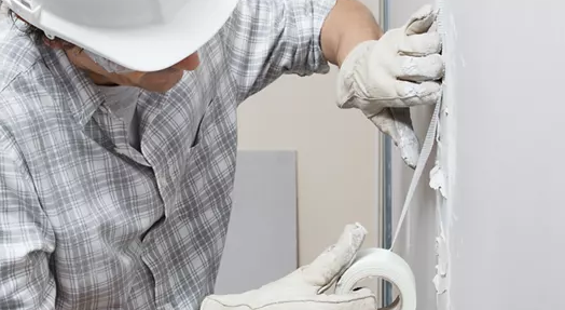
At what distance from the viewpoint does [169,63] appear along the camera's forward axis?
4.16 feet

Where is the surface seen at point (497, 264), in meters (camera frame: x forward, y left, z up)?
(1.06, -0.26, -0.13)

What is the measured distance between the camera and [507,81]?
970mm

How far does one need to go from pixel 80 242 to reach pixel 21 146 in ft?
0.59

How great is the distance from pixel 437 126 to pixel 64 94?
0.57 metres

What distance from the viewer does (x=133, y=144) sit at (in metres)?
1.53

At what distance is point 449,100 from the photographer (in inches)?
50.7

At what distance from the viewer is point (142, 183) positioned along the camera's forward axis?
1513mm

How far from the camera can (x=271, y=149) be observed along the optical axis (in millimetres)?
2781

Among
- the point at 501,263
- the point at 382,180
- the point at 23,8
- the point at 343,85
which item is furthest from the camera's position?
the point at 382,180

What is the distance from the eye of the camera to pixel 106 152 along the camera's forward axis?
1463mm

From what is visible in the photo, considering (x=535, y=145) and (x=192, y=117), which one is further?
(x=192, y=117)

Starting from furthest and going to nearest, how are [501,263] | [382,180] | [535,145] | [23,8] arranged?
[382,180], [23,8], [501,263], [535,145]

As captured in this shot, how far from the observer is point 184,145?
62.4 inches

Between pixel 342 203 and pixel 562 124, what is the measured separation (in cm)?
202

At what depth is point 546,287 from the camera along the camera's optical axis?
0.88 m

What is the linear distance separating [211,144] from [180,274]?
244 millimetres

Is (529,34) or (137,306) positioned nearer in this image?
(529,34)

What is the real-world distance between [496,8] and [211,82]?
741 millimetres

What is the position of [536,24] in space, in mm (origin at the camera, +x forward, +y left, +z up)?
(865, -258, 133)

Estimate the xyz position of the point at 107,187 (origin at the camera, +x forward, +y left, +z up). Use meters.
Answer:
(1.47, 0.27, -0.05)

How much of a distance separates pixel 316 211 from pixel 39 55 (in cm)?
151

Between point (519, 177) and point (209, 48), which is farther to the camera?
point (209, 48)
